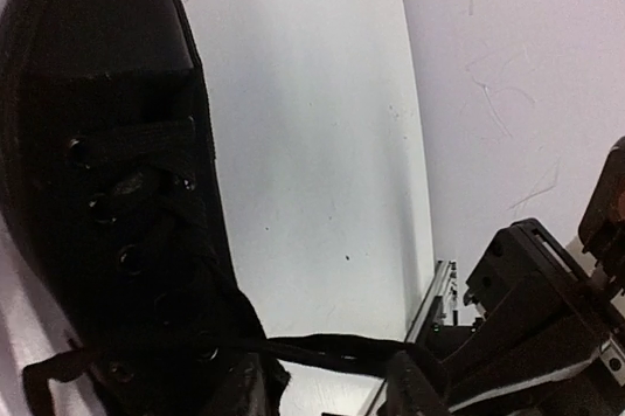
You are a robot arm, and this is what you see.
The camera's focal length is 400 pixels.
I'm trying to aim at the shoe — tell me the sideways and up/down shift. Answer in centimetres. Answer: Pointing the fingers straight at the shoe calls for a shift of 6.1 centimeters left and 5.2 centimeters up.
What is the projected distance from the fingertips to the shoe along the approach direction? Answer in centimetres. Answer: The forward distance from the fingertips along the approach axis to the shoe is 2.3 centimeters.
